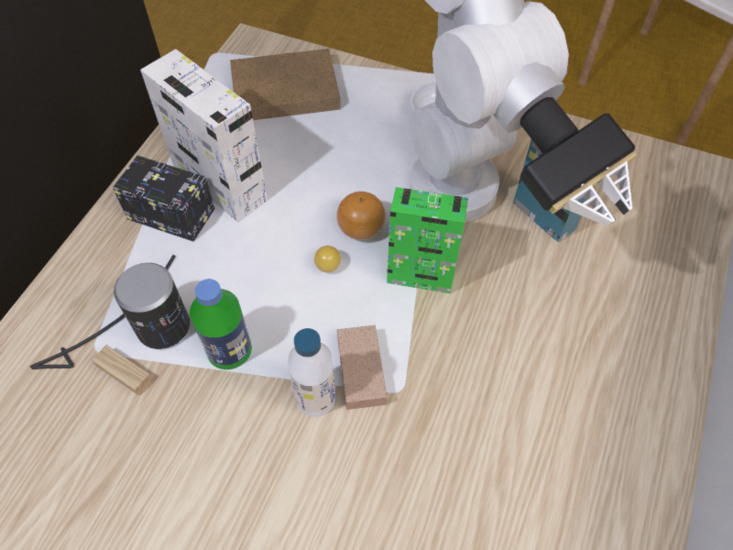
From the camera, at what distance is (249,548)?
0.800 metres

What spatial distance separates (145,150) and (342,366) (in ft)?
1.729

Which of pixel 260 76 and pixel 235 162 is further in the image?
pixel 260 76

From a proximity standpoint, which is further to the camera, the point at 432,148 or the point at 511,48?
the point at 432,148

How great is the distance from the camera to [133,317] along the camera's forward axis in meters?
0.866

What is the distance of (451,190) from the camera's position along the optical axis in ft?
3.403

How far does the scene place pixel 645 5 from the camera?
2565mm

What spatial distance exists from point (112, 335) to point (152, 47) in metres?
0.783

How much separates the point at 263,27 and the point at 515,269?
5.985 ft

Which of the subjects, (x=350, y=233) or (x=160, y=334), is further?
(x=350, y=233)

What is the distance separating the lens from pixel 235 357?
90.3cm

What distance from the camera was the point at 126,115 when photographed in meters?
1.467

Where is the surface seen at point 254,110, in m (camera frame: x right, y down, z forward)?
(-0.190, -0.278, 1.161)

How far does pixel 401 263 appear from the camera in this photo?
95.0cm

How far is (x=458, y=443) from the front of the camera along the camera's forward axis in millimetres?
870

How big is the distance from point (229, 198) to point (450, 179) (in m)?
0.328

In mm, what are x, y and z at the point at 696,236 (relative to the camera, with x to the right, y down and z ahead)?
(504, -58, 1048)
